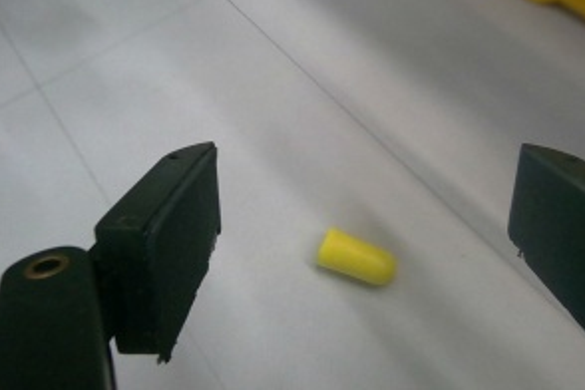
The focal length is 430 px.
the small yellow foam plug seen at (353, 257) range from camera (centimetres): 13.4
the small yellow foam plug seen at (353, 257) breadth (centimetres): 1.2
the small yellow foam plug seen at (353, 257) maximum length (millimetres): 24
